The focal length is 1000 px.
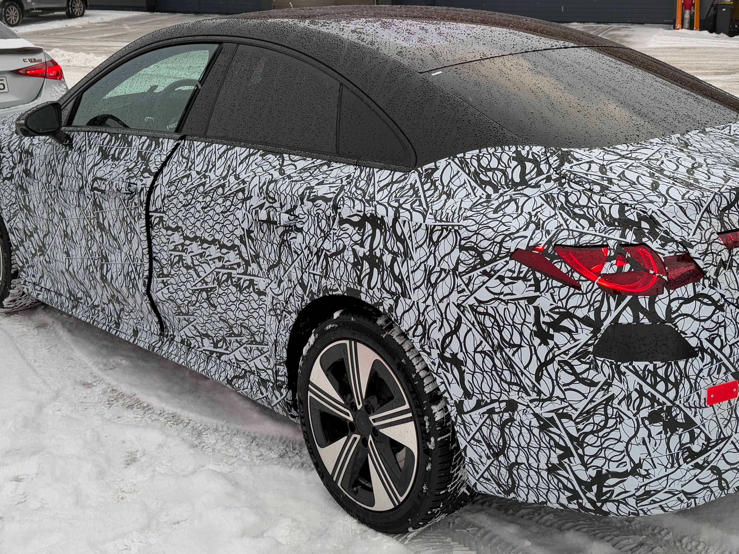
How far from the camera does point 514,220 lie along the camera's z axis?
2.56 m

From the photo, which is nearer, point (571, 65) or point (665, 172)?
point (665, 172)

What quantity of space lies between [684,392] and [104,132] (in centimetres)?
269

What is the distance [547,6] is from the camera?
2422cm

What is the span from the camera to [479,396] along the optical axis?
2.68m

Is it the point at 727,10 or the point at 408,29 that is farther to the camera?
the point at 727,10

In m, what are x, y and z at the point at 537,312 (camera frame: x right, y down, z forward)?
(0.42, 0.09, 2.49)

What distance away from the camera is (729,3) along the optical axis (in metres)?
21.2

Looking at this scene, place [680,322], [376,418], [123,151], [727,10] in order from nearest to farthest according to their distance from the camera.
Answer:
1. [680,322]
2. [376,418]
3. [123,151]
4. [727,10]

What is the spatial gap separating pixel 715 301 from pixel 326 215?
3.88 feet

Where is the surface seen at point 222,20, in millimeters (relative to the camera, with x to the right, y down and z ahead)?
(-561, -980, 3775)

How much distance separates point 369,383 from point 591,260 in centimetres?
88

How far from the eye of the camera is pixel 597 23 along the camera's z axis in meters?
23.6

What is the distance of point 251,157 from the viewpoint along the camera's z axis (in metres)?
3.40

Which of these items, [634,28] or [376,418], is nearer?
[376,418]

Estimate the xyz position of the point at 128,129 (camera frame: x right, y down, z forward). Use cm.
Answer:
(-97, -60, 405)

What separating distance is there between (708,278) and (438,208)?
0.73 metres

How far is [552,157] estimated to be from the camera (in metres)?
2.70

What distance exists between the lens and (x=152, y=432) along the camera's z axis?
12.8 feet

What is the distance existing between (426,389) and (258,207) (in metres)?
0.90

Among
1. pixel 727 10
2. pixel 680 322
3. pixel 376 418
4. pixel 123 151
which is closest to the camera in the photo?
pixel 680 322

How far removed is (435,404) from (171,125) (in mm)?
1651

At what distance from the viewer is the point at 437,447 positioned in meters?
2.85
